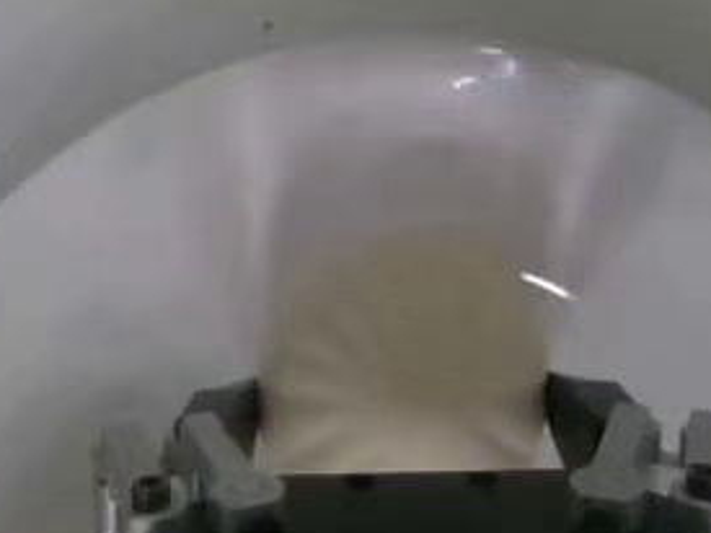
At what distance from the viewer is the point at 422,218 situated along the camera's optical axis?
24.0 cm

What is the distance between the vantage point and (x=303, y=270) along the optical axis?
239mm

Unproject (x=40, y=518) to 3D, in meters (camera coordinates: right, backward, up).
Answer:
(-0.087, -0.243, -0.070)

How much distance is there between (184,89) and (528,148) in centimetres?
9.5

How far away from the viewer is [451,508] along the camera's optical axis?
15.8 centimetres

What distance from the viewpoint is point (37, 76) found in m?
0.247

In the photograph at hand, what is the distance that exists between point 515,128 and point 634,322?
2.65 inches

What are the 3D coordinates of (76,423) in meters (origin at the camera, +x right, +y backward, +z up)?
(-0.078, -0.243, -0.043)

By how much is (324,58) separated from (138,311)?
0.087 metres

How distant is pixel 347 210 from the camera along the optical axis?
23.8cm

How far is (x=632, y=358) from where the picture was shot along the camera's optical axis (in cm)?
24.9

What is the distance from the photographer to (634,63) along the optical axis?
251 mm

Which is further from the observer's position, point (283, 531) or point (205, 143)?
point (205, 143)

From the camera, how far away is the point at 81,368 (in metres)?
0.240

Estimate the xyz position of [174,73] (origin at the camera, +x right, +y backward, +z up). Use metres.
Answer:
(-0.053, -0.248, 0.056)

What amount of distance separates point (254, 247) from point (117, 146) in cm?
4.6

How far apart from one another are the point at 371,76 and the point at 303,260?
0.177 feet

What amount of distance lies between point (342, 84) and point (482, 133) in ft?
0.135

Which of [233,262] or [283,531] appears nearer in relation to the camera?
[283,531]

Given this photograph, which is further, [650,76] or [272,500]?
[650,76]

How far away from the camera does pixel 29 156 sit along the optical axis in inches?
9.73
